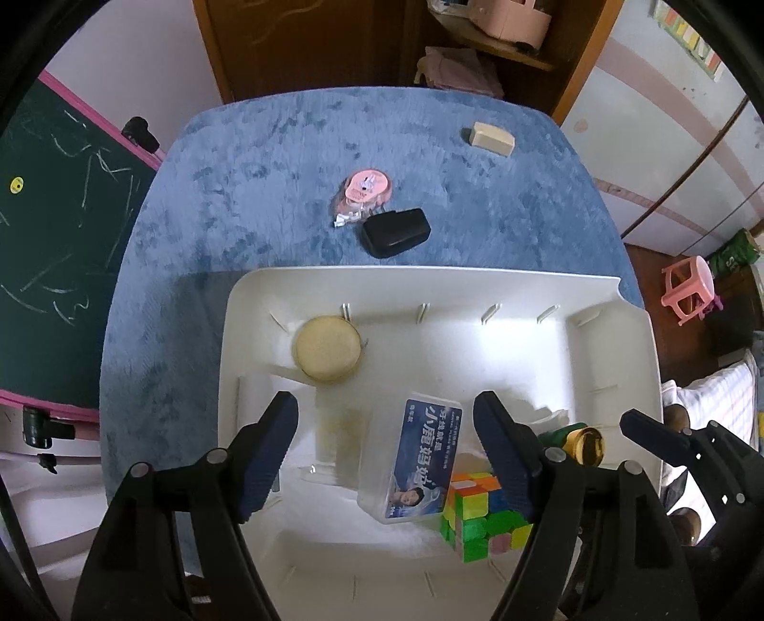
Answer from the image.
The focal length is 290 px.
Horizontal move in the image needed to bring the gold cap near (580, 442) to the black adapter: left.
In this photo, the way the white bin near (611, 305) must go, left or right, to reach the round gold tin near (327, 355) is left.
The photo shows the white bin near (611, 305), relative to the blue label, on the right.
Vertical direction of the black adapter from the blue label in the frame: up
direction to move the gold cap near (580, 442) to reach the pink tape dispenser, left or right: left
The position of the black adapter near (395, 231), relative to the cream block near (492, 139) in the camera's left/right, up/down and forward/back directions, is 0.128 m to the left, 0.153 m down and 0.058 m back.
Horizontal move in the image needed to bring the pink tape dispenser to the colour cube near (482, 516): right.
